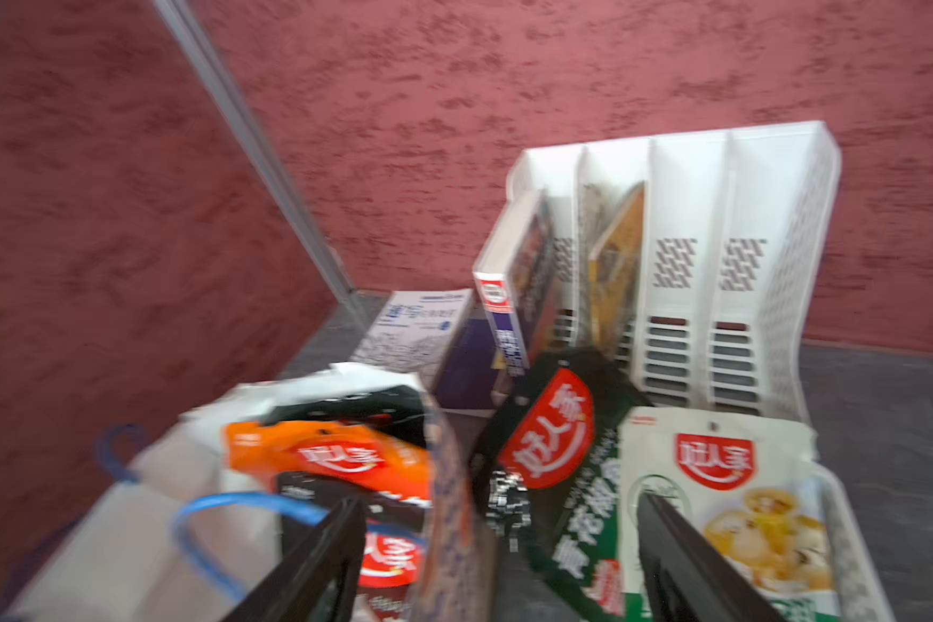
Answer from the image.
1. After turning the image a quarter turn counterclockwise, would the white-and-green packet at (726, 477) sit below or above the dark green packet at (556, 444)?
above
2. Is the white-and-green packet at (726, 477)'s pixel column index in the image lower than the dark green packet at (556, 444)'s?
no
3. Between the white basket at (854, 553) and the image centre, which has the larger pixel x-coordinate, the object or the centre?
the object
